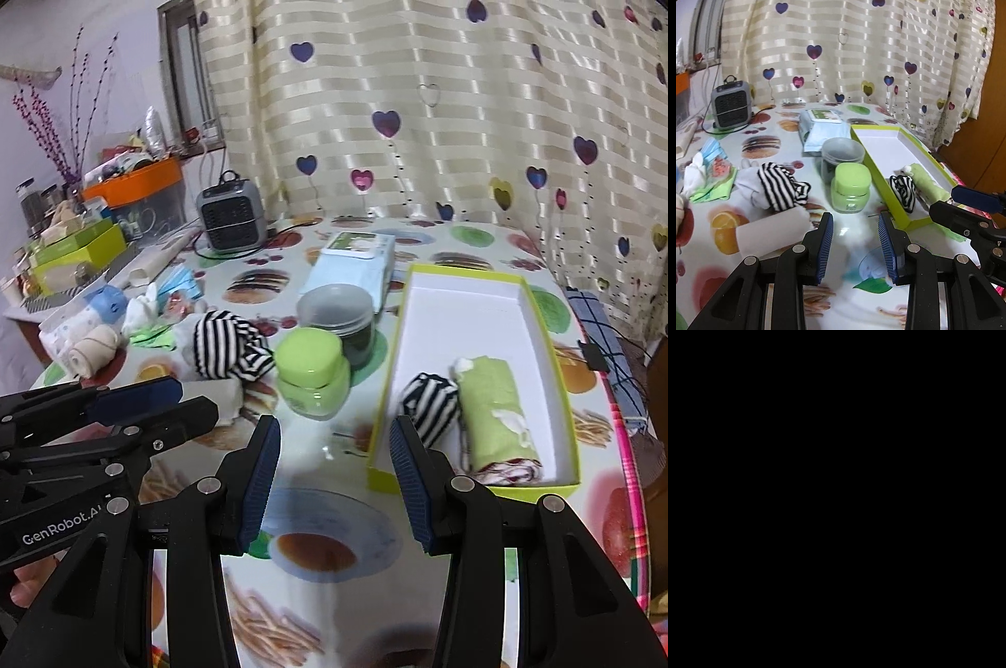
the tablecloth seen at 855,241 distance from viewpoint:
0.20 meters
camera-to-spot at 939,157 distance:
0.41 meters
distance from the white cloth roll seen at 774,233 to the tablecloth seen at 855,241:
0.10 meters
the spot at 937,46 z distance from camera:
0.56 meters
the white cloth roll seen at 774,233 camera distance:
0.17 meters
